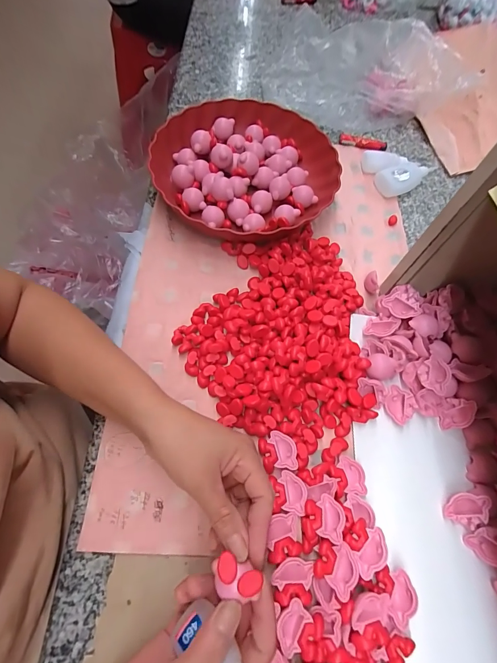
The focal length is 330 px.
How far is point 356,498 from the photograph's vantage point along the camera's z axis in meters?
0.305

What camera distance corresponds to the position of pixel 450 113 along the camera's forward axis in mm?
531

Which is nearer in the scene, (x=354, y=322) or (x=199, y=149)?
(x=354, y=322)

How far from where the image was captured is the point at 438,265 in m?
0.334

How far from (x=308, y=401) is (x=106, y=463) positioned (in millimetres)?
206

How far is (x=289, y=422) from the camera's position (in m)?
0.331

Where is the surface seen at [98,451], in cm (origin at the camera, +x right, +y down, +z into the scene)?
(-14.4, 11.5, 31.6)

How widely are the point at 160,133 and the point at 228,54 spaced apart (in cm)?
30.3

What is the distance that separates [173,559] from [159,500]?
0.048 meters

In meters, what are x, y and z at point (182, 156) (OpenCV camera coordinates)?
(-0.090, -0.241, 0.454)

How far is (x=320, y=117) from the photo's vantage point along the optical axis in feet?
1.677

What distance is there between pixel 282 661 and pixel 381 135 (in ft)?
2.187

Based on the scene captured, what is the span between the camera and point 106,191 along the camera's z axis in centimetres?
90.4

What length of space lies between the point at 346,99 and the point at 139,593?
0.688m

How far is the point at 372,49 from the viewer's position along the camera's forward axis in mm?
603

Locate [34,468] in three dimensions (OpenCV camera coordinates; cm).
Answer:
(-18.5, 11.8, 28.6)

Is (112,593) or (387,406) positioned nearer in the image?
(112,593)

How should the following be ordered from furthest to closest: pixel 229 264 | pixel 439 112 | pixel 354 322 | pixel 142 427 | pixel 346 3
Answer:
1. pixel 346 3
2. pixel 439 112
3. pixel 229 264
4. pixel 354 322
5. pixel 142 427

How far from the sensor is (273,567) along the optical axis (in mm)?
280

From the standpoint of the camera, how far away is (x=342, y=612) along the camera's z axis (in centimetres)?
26.0

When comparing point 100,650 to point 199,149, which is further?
point 199,149

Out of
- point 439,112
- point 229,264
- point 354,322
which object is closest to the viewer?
point 354,322

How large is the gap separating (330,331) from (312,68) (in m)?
0.492
